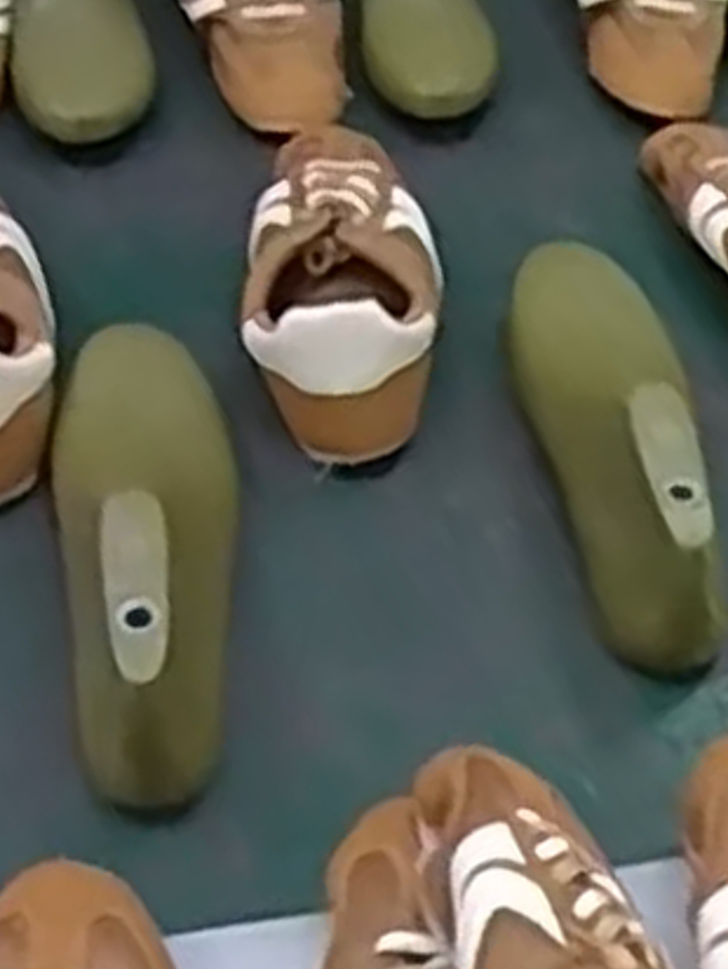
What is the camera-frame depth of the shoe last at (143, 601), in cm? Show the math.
Opposite edges: (131, 325), (165, 816)
Actual size across the line of sight ≈ 22.0 cm
Size in the image = √((165 - 131)² + (816 - 325)²) = 492 px
Focal length ≈ 1690 px
Distance = focal length × actual size / size in the image = 1690 × 22.0 / 492 = 75.6 cm
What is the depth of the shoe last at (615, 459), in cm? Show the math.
Opposite edges: (547, 242), (701, 674)
Actual size across the line of sight ≈ 22.2 cm
Size in the image = √((701 - 547)² + (674 - 242)²) = 459 px
Distance = focal length × actual size / size in the image = 1690 × 22.2 / 459 = 81.7 cm
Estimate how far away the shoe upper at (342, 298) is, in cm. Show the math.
Opposite edges: (361, 134), (321, 465)
Actual size across the line of sight ≈ 17.8 cm
Size in the image = √((361 - 321)² + (465 - 134)²) = 333 px
Distance = focal length × actual size / size in the image = 1690 × 17.8 / 333 = 90.3 cm
